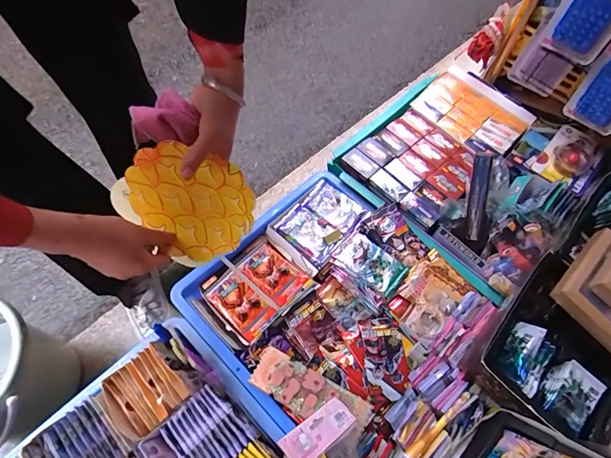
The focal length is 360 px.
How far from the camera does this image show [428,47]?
50.81 inches

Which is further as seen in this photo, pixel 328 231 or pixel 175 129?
pixel 328 231

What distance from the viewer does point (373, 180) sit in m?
0.680

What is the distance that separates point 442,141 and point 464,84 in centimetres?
19.2

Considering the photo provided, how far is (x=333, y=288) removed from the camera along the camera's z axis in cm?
62.7

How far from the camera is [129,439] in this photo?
0.493 meters

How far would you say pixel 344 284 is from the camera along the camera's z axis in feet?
2.049

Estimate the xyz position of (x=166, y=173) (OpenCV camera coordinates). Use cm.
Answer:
(-17.2, -7.0, 46.9)

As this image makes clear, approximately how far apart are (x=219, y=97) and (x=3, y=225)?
0.800ft

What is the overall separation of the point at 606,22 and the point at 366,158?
1.366ft

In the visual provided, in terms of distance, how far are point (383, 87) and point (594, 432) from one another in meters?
1.065

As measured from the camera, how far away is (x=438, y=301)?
0.578 m

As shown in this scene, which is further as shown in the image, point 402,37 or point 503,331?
point 402,37

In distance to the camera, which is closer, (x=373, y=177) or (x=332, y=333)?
(x=332, y=333)

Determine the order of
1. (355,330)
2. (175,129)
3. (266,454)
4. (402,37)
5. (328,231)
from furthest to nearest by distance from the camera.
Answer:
(402,37) → (328,231) → (355,330) → (266,454) → (175,129)

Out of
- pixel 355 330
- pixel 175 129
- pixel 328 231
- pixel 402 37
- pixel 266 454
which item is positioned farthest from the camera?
pixel 402 37

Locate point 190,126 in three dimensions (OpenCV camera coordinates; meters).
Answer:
(-0.134, -0.122, 0.440)

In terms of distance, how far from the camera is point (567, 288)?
0.462 metres

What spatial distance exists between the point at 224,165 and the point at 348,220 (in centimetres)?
29.8

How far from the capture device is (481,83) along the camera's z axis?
79.1 cm

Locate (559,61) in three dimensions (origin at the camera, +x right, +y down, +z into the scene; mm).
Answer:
(442, -292, 586)

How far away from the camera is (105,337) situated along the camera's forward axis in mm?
847

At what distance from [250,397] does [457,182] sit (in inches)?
20.52
